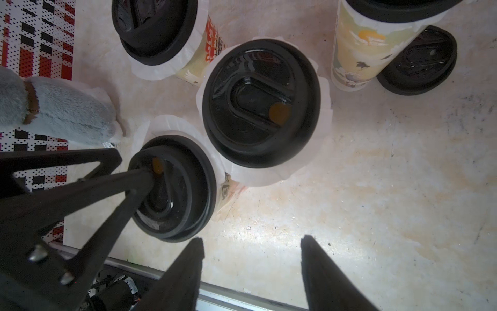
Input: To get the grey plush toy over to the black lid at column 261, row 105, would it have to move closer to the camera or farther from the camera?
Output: closer
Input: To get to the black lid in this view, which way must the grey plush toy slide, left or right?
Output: right
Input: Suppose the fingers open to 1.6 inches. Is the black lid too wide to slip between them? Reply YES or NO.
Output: YES
